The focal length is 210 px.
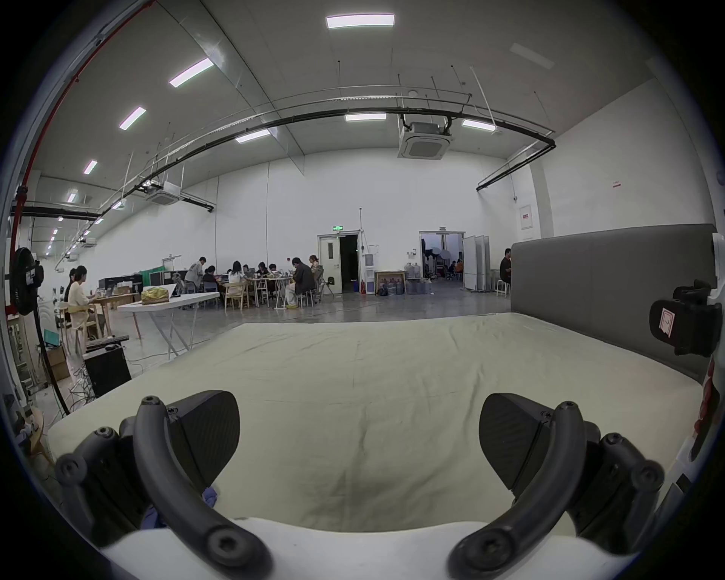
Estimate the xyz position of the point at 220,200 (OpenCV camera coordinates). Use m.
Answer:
(-5.798, -3.688, 7.008)

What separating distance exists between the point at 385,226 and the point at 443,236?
235.5 cm

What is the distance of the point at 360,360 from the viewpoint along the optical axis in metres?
0.77

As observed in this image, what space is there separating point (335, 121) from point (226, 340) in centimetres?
676.8

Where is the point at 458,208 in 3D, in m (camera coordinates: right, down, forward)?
(3.528, -3.061, 7.054)

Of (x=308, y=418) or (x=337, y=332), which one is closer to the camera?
(x=308, y=418)

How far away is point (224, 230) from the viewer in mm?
7132

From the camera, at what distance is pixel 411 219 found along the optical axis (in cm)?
714.8

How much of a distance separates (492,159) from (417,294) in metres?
6.59

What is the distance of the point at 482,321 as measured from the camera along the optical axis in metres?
1.16

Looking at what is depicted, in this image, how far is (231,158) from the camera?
19.501 feet

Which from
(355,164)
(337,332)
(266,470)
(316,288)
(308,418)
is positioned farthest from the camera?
(355,164)

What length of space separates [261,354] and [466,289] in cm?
748.9

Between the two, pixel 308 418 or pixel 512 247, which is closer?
pixel 308 418

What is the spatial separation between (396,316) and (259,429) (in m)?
3.62

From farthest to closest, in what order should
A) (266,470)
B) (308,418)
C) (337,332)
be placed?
(337,332) > (308,418) > (266,470)

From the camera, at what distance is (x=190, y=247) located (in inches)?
281.93

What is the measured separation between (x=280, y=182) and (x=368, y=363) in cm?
819.2

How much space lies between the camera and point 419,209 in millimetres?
7098

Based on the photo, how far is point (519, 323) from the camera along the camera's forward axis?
3.365 ft

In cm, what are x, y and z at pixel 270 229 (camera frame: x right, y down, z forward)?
(-334.5, -225.3, 717.7)

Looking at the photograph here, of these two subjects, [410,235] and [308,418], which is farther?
[410,235]

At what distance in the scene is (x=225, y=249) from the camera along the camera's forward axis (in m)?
7.21
